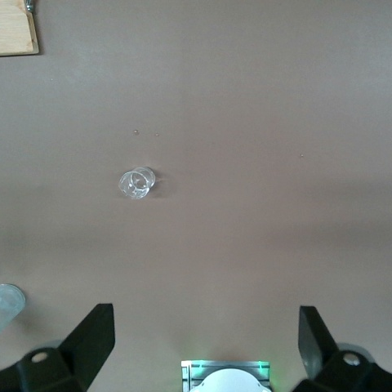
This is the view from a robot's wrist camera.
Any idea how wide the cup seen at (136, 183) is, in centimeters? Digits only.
5.3
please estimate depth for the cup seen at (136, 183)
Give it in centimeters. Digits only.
57.9
